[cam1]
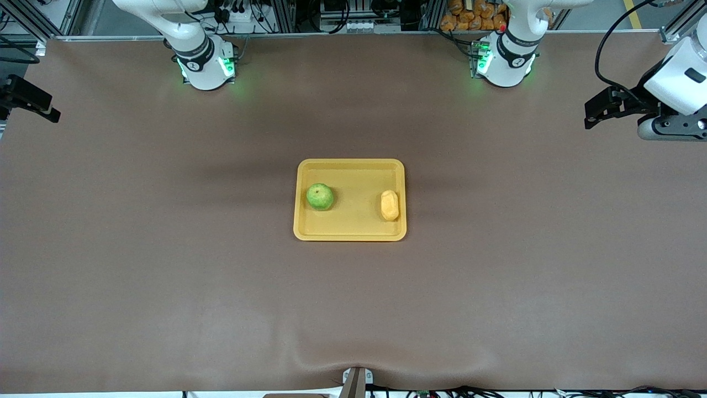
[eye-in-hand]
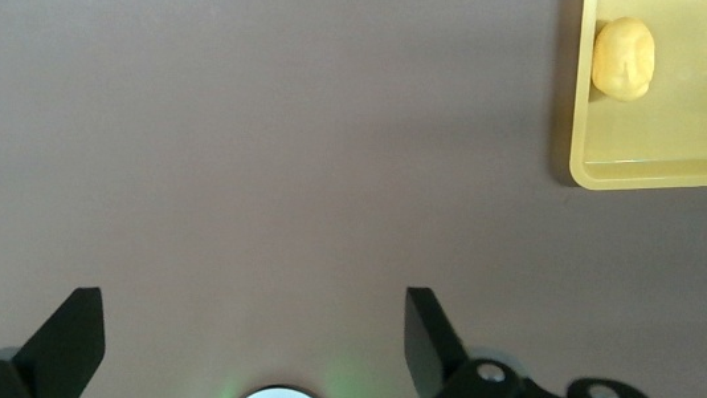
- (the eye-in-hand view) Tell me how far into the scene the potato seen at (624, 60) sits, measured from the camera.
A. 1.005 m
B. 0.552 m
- B
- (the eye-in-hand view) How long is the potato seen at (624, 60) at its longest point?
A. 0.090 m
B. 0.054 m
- A
